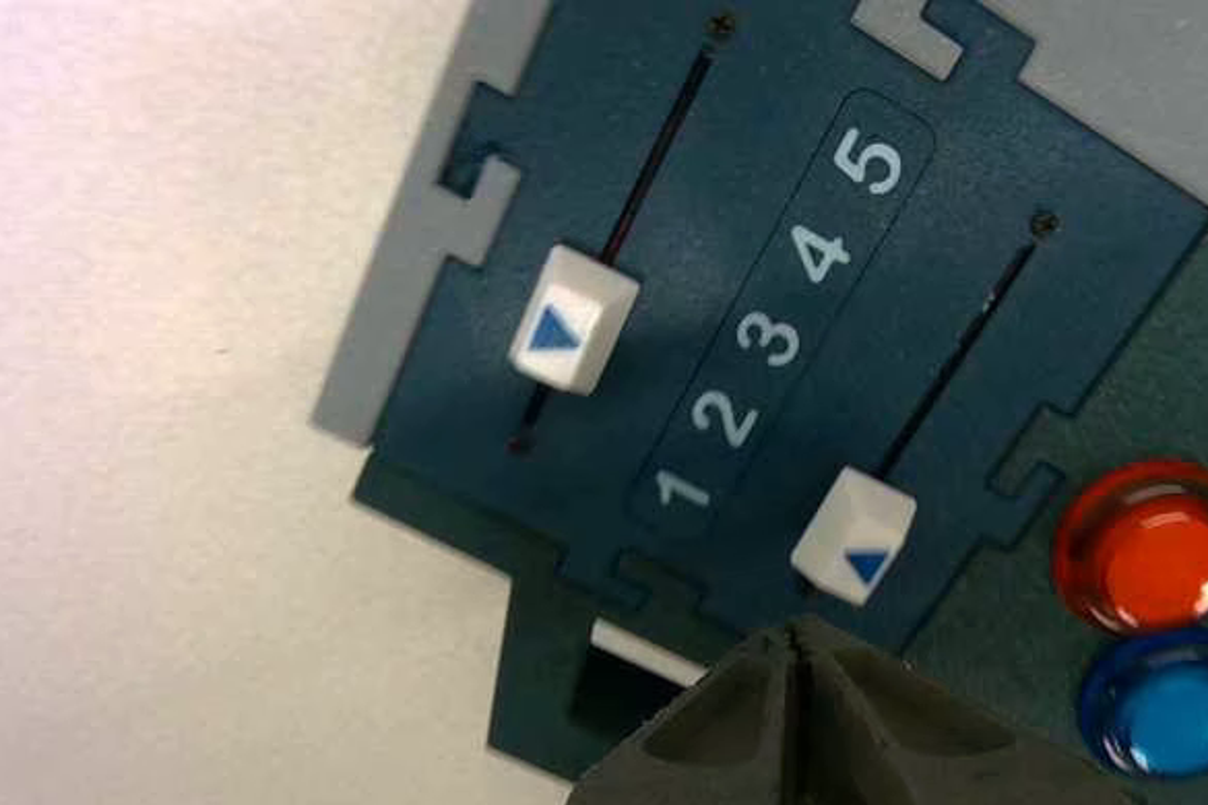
I'm curious how wide the bottom slider is. [cm] Answer: About 1.5 cm.
If you measured straight from the round buttons at pixel (1151,550) to the bottom slider at pixel (853,531) with a ruler, what would you get, in cm? Answer: About 5.1 cm.
